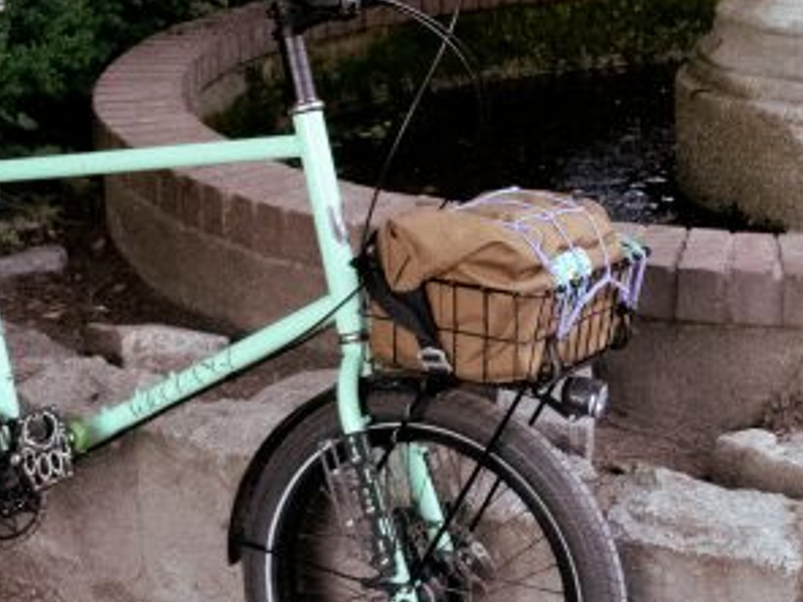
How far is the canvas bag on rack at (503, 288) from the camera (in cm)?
261.7
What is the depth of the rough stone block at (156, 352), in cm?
351.0
